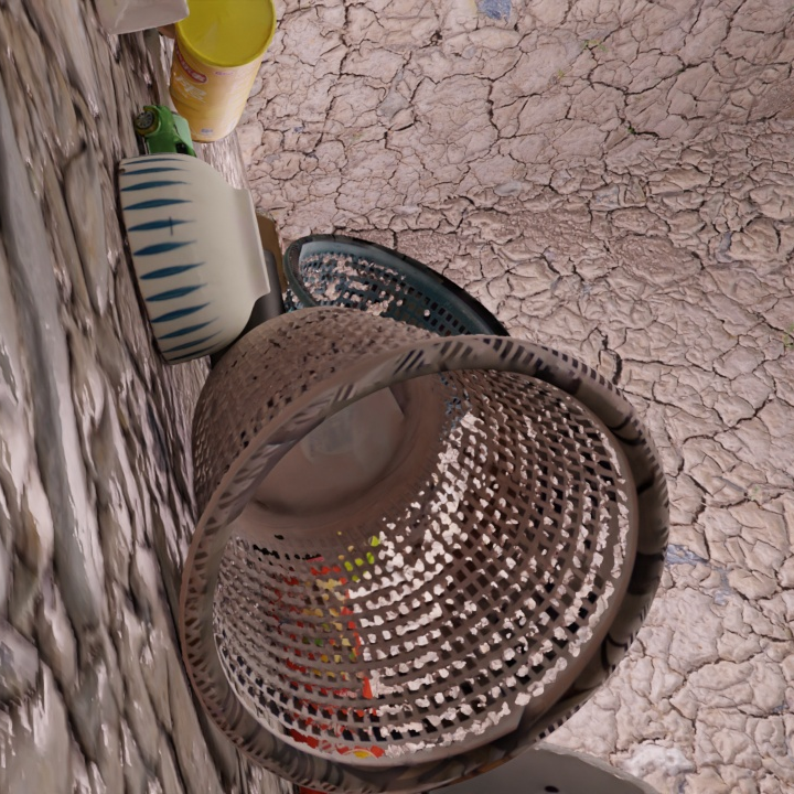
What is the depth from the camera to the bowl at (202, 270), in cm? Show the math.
Opposite edges: (169, 153), (210, 355)
True size across the line of sight ≈ 11.4 cm
Size in the image = √((210 - 169)² + (355 - 153)²) = 206 px
Focal length ≈ 1010 px
Distance = focal length × true size / size in the image = 1010 × 11.4 / 206 = 55.9 cm
